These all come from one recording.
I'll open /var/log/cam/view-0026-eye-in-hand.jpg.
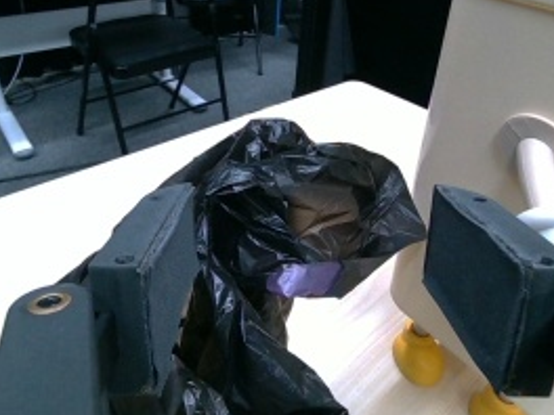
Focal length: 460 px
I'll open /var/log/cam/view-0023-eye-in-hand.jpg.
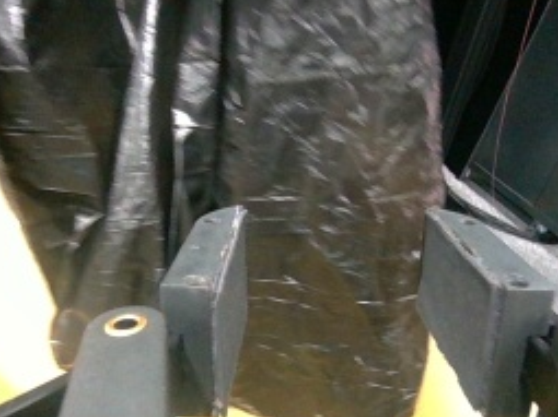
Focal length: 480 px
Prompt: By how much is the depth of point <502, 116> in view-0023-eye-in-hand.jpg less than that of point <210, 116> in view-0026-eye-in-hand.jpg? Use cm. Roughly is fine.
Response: 30 cm

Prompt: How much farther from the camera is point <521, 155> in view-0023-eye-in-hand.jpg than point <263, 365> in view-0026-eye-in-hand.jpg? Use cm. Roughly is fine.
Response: 153 cm

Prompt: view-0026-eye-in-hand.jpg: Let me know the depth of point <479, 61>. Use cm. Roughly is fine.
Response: 20 cm

